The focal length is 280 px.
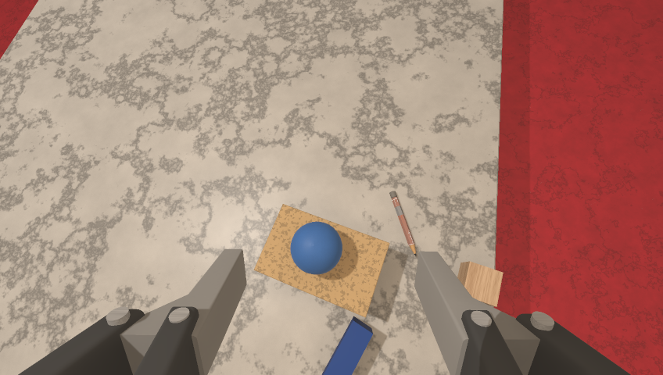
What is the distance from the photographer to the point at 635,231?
40.37 inches

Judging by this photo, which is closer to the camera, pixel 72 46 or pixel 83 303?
pixel 83 303

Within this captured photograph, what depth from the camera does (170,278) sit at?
15.86 inches

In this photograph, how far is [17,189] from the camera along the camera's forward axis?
471 millimetres

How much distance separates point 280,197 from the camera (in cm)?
42.5

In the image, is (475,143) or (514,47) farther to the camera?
(514,47)

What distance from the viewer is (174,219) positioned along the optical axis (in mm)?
430

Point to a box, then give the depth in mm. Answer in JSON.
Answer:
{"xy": [334, 284], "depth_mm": 323}

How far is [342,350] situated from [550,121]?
1330 millimetres

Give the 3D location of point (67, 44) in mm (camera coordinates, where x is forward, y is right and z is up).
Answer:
(564, -526, 284)

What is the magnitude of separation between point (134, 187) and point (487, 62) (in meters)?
0.61

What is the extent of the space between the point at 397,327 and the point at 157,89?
553mm

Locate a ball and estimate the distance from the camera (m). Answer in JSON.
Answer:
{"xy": [316, 248], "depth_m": 0.282}

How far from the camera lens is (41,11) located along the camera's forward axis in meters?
0.60

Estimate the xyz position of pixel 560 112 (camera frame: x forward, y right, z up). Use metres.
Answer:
(1.192, 0.964, 0.318)

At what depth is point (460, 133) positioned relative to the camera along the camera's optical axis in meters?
0.43

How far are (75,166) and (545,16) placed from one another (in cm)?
186.3

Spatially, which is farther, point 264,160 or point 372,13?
point 372,13

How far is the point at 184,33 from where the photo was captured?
0.55 metres

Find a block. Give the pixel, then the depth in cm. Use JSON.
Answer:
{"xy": [349, 348], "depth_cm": 32.0}

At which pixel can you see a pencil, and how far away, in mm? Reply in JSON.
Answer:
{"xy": [403, 221], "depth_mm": 390}
